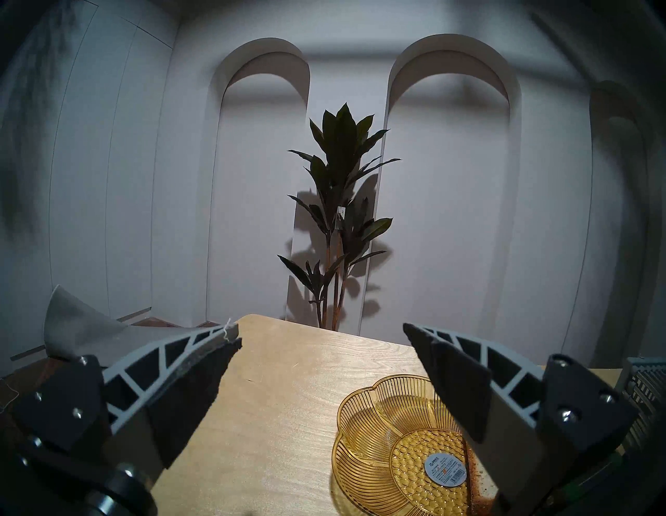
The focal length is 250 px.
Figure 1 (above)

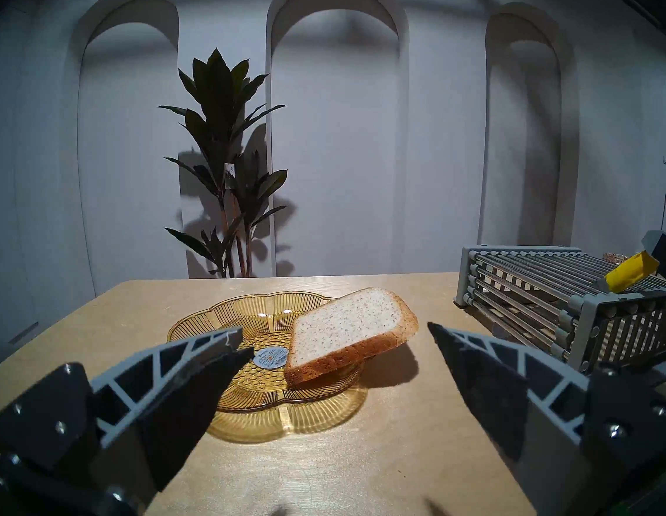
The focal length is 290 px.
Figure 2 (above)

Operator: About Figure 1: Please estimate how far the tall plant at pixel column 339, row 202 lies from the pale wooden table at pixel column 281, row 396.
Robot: 1.14 metres.
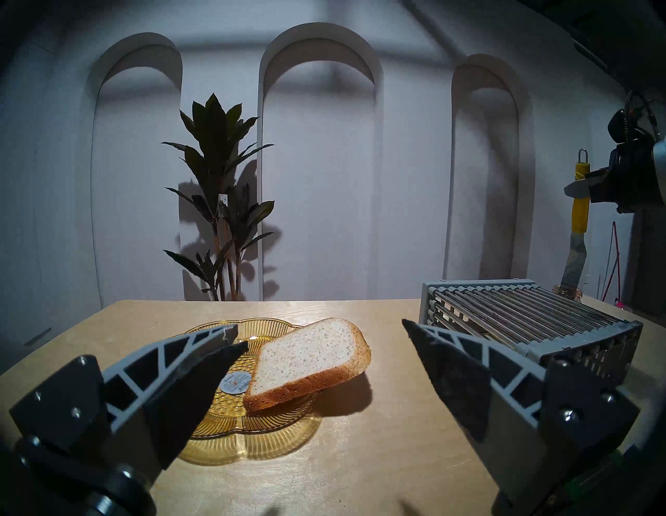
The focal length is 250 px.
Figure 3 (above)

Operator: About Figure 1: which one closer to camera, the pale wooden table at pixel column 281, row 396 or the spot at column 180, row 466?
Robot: The spot at column 180, row 466.
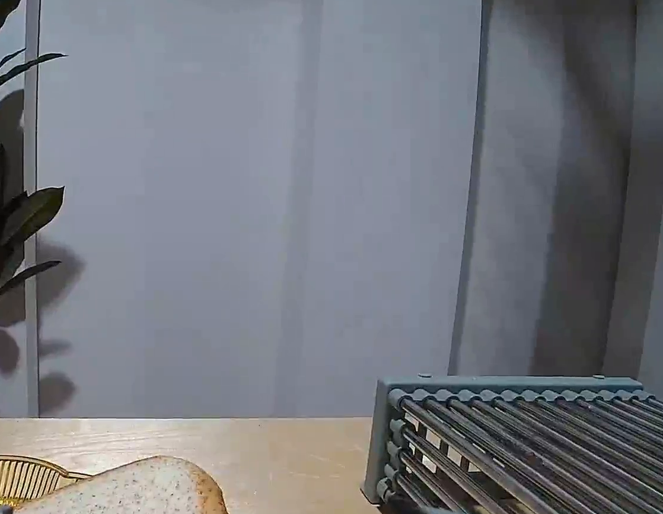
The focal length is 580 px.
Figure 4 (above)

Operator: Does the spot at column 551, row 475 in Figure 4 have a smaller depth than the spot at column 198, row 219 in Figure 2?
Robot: Yep.
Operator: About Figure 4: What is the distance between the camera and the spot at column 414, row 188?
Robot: 1.78 metres.
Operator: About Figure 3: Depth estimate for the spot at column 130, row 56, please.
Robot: 1.43 metres.
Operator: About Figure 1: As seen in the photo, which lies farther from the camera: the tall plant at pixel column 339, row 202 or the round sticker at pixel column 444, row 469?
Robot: The tall plant.
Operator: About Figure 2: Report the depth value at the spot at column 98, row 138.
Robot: 1.57 metres.
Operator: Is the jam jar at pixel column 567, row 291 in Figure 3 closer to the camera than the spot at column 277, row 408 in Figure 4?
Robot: Yep.
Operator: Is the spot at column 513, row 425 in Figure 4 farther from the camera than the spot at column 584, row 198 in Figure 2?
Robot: Nope.
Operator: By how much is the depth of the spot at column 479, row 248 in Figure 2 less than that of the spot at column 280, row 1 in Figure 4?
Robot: 1.41 metres.
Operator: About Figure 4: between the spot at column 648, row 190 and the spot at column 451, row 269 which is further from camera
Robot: The spot at column 648, row 190.
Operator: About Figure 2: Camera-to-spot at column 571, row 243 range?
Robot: 1.79 metres.
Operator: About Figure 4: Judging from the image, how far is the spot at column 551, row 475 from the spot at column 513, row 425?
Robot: 0.07 metres.
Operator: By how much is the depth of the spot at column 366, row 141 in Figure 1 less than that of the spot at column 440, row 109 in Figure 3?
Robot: 0.34 metres.
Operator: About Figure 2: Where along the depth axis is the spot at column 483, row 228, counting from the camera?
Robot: 1.91 metres.
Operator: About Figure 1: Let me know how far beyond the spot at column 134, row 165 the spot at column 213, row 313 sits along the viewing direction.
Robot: 0.43 metres.
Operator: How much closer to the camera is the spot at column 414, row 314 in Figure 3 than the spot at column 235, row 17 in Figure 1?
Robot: 1.07 metres.
